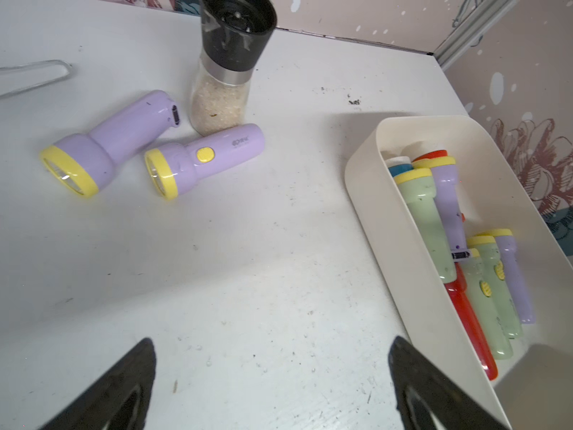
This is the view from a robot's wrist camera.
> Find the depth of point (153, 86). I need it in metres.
0.272 metres
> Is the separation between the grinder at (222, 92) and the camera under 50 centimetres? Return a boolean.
true
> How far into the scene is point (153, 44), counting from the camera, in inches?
11.5 inches
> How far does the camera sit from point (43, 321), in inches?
6.6 inches
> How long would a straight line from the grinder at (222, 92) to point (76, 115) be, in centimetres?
14.9 centimetres
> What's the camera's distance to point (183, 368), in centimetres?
19.6 centimetres
